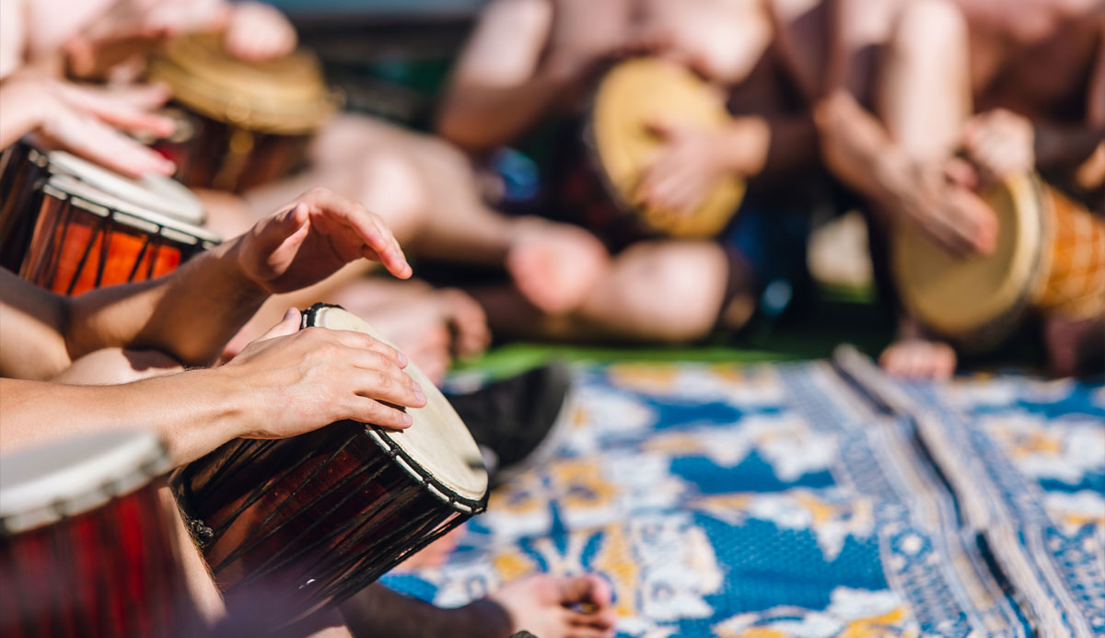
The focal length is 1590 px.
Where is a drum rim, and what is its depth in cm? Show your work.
Location: (400, 449)
Edges: (308, 308), (466, 514)
Size in pixels = √((466 - 308)² + (514 - 308)²) = 260 px
Real size ≈ 22.0 cm
Depth = focal length · real size / size in pixels = 1590 · 22.0 / 260 = 134.5 cm
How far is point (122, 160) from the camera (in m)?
1.60
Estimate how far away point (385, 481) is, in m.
1.35
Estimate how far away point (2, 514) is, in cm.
112.6
